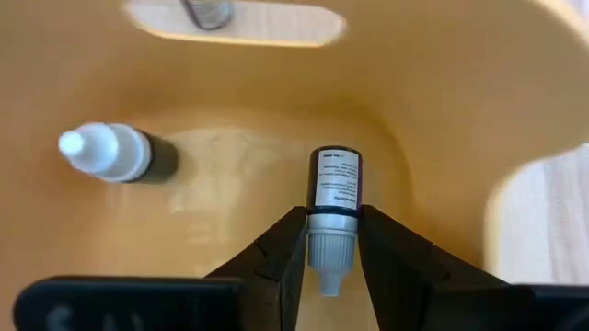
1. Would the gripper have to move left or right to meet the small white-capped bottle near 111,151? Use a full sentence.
To grasp the small white-capped bottle near 111,151, the jaws have to slide left.
